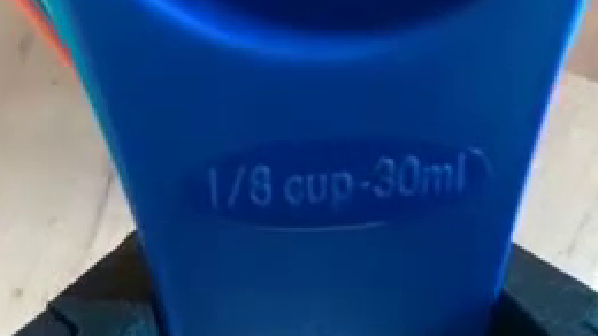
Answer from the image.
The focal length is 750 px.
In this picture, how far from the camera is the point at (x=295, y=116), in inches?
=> 2.6
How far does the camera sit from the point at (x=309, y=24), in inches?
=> 2.6
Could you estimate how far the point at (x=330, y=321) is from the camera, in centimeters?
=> 7.7
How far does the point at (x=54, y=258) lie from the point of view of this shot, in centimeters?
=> 14.8
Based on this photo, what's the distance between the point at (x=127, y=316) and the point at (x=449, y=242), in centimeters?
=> 3.2
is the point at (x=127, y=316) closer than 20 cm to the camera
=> Yes.
